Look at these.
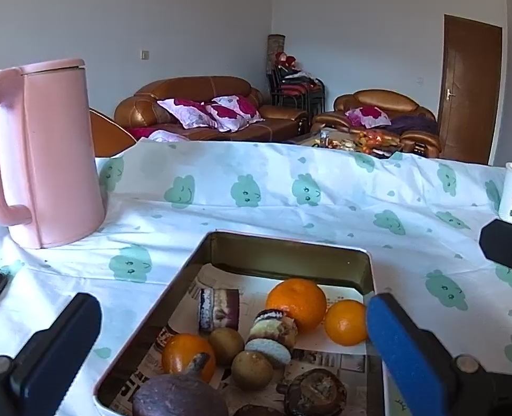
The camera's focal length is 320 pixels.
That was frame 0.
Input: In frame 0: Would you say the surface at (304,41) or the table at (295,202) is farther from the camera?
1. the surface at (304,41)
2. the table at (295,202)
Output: 1
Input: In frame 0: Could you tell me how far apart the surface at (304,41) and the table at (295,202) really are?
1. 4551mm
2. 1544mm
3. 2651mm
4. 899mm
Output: 1
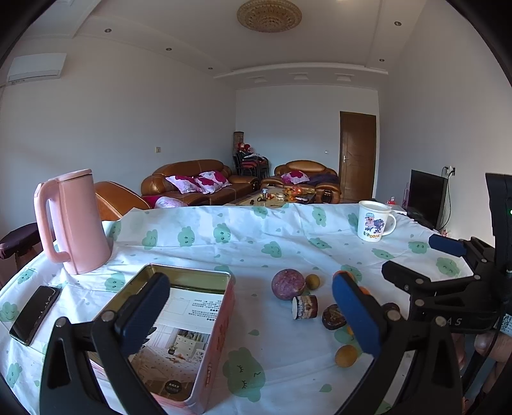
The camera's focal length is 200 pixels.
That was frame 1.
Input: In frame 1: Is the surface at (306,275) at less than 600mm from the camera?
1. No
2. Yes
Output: 2
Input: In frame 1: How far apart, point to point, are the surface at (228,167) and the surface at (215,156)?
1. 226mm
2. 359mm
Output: 2
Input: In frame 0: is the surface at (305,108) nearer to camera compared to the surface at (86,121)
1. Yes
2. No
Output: 2
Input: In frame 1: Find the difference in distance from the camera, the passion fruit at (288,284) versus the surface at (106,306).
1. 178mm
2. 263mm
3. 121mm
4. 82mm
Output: 4
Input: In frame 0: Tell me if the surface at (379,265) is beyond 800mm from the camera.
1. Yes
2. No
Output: 2
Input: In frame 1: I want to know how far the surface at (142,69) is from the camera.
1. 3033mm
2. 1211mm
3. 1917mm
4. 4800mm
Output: 3
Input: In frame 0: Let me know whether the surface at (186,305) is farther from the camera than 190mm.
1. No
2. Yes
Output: 2
